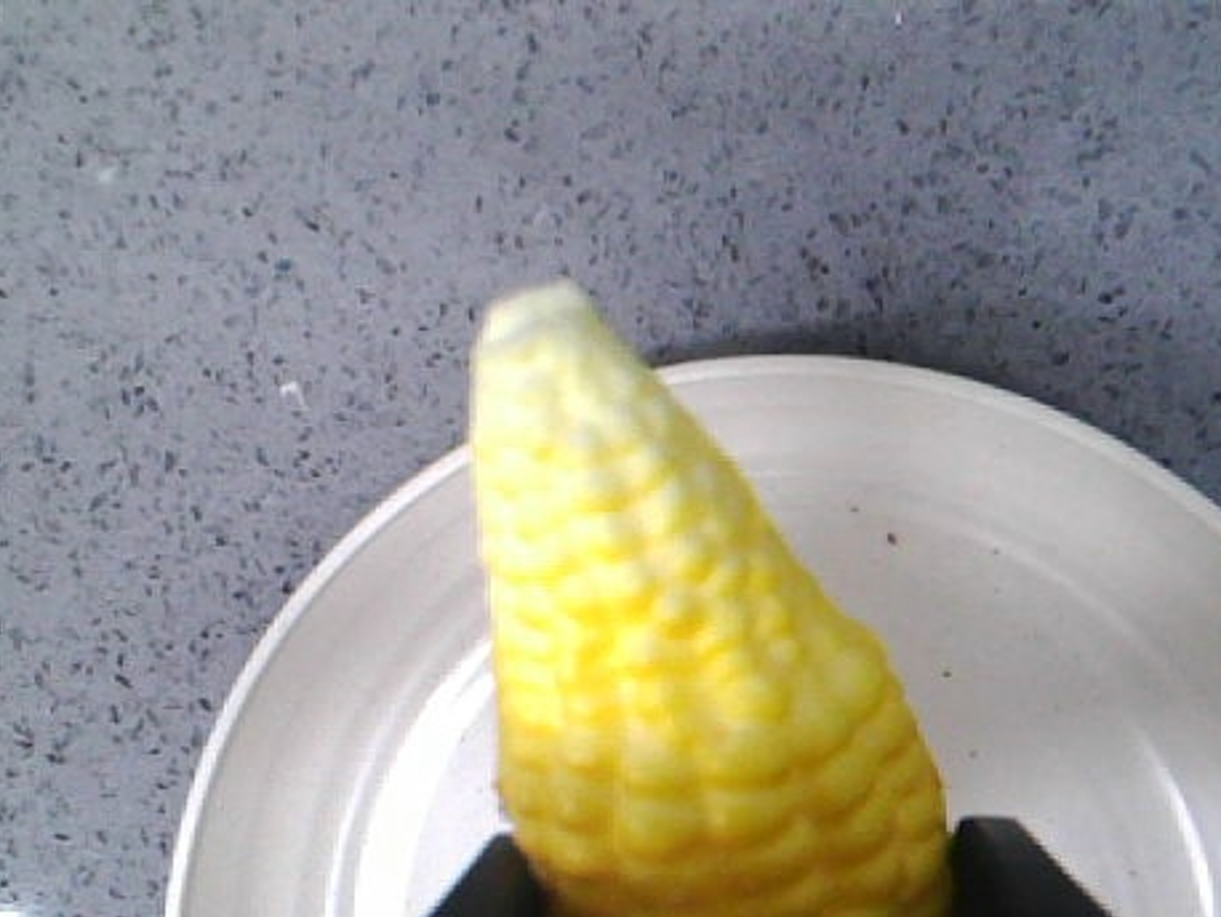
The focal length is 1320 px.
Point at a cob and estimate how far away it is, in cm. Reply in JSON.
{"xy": [718, 779], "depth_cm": 9.8}
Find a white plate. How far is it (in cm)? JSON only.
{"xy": [1129, 686], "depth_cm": 20.9}
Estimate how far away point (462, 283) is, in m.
0.233
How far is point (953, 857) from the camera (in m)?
0.113
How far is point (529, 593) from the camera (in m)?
0.100
